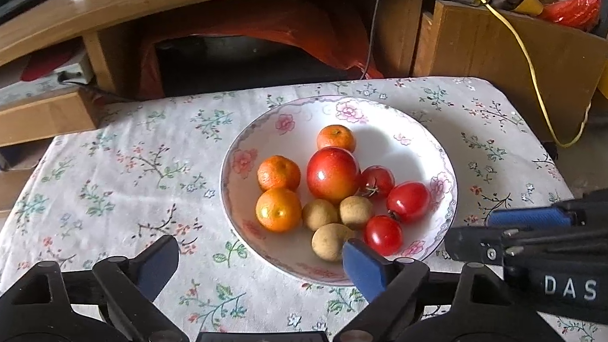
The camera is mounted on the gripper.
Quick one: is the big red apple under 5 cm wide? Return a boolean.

True

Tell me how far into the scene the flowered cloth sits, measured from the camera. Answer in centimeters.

28.2

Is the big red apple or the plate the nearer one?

big red apple

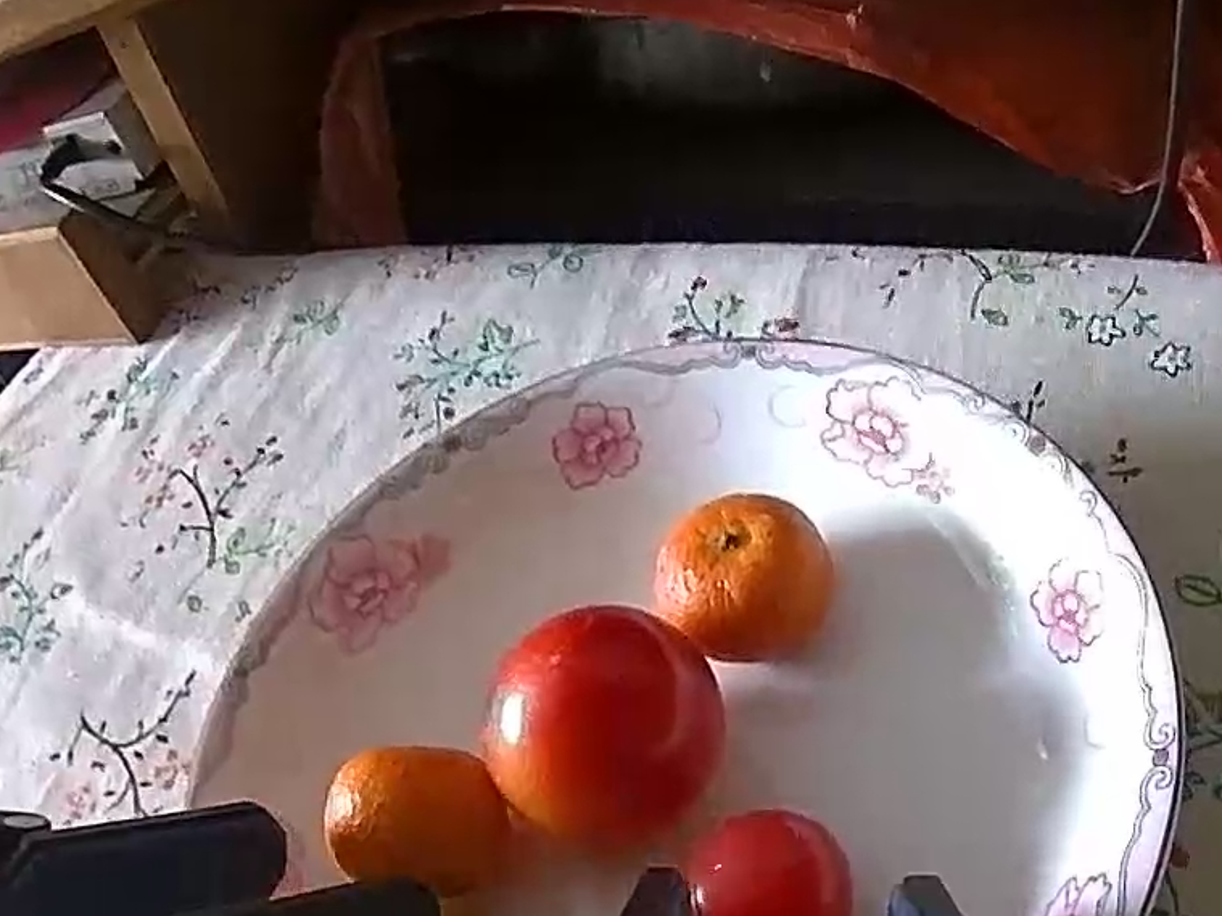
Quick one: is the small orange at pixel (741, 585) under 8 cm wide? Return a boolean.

True

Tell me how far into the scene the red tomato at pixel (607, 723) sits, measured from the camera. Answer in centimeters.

19.2

